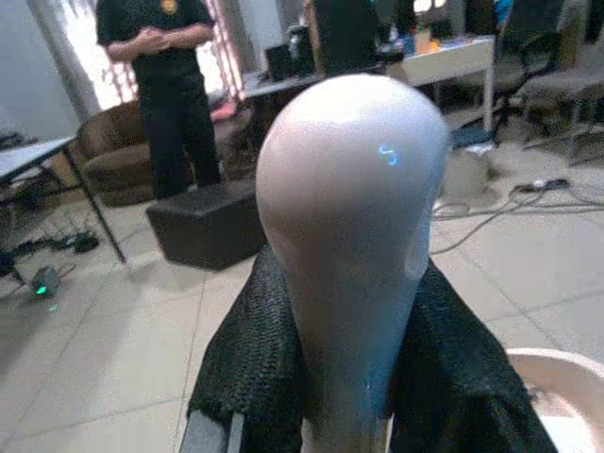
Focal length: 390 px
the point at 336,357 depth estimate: 6.1 cm
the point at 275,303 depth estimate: 6.2 cm
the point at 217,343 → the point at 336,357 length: 1.9 cm
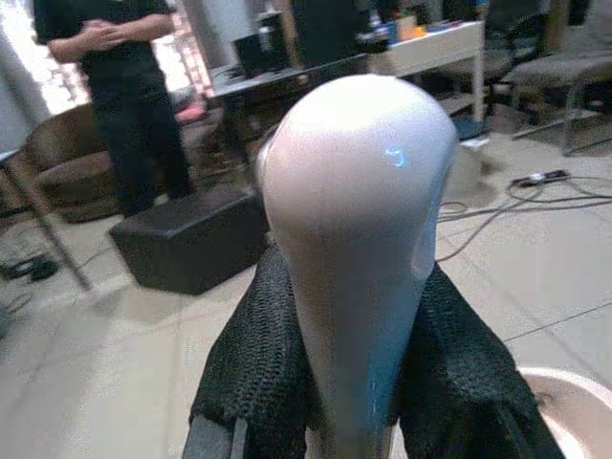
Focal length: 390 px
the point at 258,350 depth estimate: 5.8 cm
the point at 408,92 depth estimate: 6.4 cm
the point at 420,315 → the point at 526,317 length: 110.3 cm
